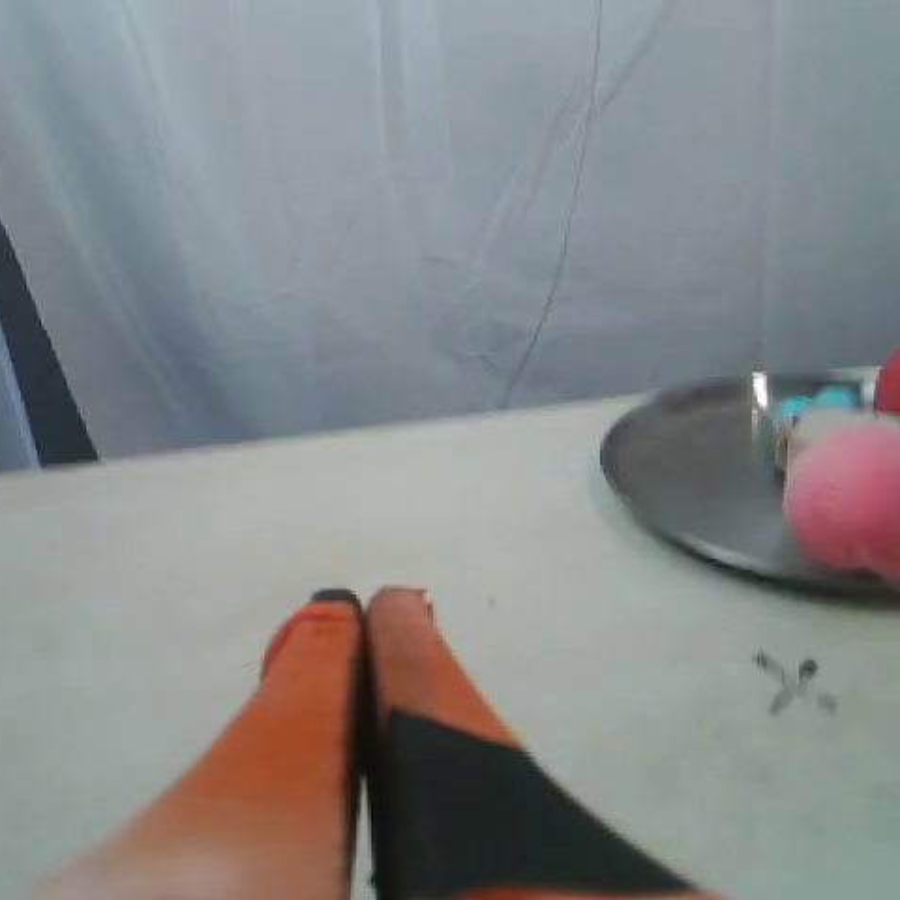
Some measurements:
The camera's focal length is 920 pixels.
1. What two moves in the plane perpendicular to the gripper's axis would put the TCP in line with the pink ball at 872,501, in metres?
right by 0.243, then down by 0.125
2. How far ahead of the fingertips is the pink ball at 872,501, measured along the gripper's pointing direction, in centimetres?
29.9
